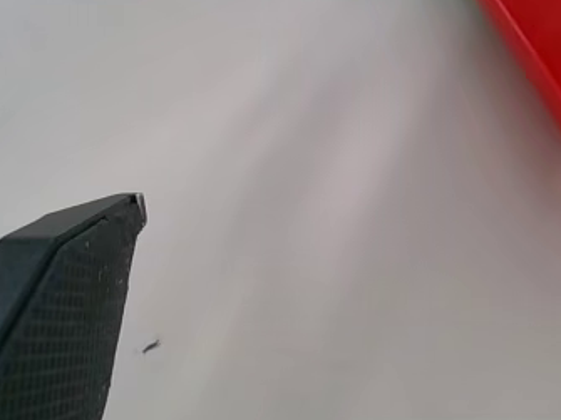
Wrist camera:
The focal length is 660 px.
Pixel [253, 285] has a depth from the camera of 17.6 centimetres.
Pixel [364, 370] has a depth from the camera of 16.3 centimetres.
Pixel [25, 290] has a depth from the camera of 7.0 centimetres.
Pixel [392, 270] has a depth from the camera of 17.6 centimetres.
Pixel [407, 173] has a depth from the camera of 19.1 centimetres.
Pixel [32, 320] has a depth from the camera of 6.9 centimetres.
